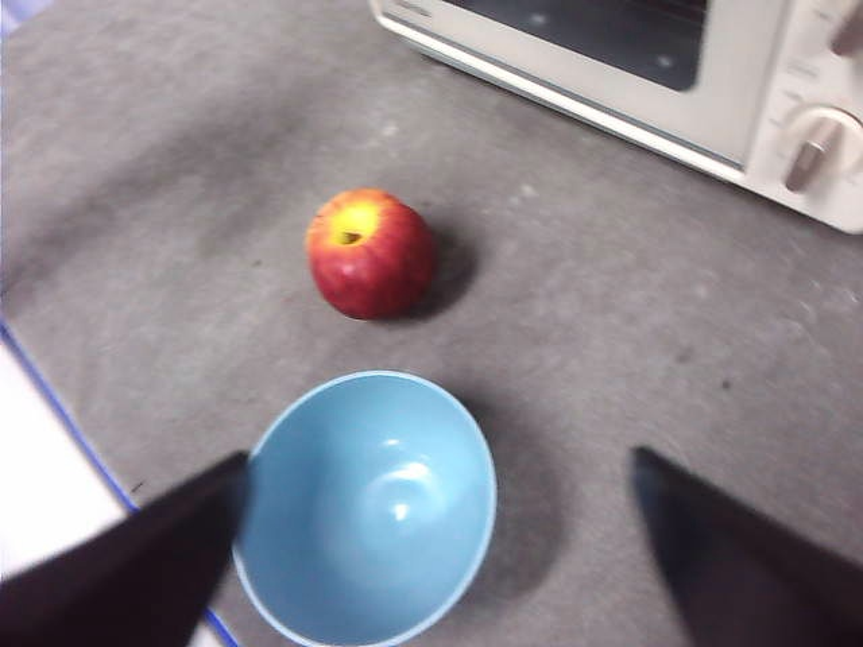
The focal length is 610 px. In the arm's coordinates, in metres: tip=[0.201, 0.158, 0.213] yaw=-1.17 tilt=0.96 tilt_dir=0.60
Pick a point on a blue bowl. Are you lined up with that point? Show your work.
Blue bowl: at (366, 507)
Where the gripper would land if lowered vertically: (553, 602)
Error right in the image: about -0.091 m
Error up in the image: about 0.046 m
Image right, in the arm's axes = (cos(yaw), sin(yaw)) = (cos(-1.17), sin(-1.17)) = (0.390, -0.921)
Image up, in the arm's axes = (-sin(yaw), cos(yaw)) = (0.921, 0.390)
Move = error right * image right + error up * image up = -0.091 * (0.390, -0.921) + 0.046 * (0.921, 0.390) = (0.007, 0.102) m
Goal = tip + move = (0.201, 0.158) + (0.007, 0.102) = (0.208, 0.260) m
Distance to move = sqrt(0.007^2 + 0.102^2) = 0.102 m
Lined up (within 0.02 m)? 0.102 >= 0.02, so no
